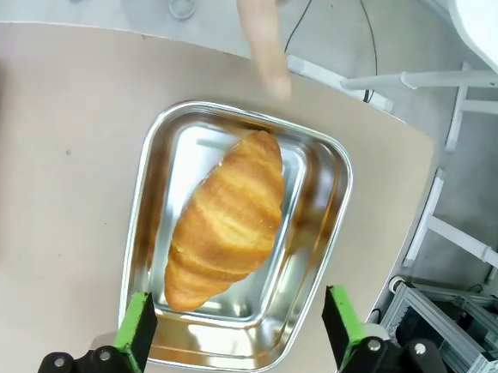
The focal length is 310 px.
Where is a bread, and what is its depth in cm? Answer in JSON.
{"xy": [227, 225], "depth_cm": 18.7}
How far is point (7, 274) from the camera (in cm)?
23.4
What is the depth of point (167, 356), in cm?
21.5
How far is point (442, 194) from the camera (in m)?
1.218
